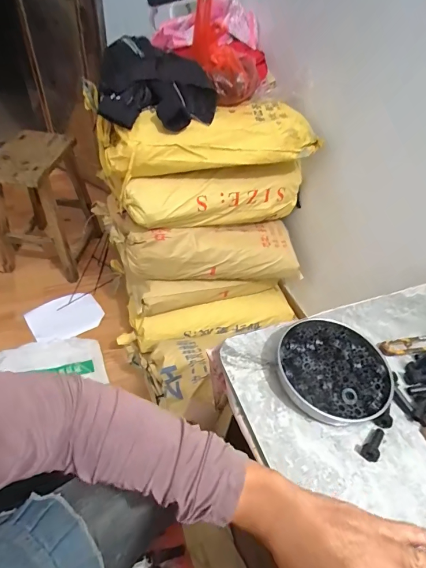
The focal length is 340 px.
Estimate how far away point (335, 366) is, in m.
0.410
